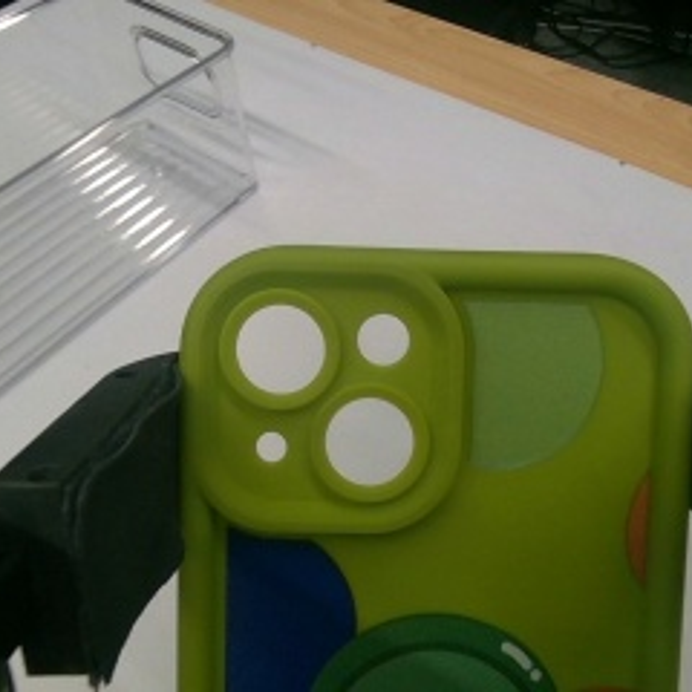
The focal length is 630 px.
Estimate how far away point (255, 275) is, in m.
0.085
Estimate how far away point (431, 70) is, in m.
0.393
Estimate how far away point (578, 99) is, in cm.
37.5
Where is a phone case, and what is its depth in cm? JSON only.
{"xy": [436, 405], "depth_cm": 8.5}
